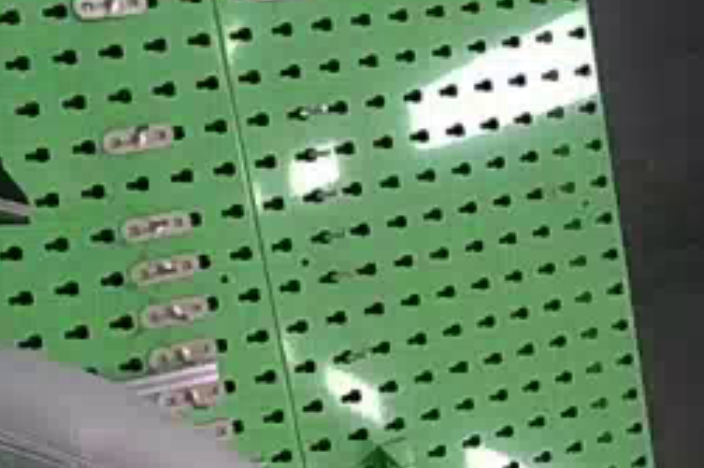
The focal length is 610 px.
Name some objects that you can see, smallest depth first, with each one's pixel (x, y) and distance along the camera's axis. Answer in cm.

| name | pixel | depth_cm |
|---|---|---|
| small metal bracket | [152, 138] | 69.1 |
| small metal bracket | [164, 225] | 69.3 |
| small metal bracket | [178, 267] | 69.8 |
| small metal bracket | [186, 309] | 70.0 |
| small metal bracket | [197, 351] | 70.5 |

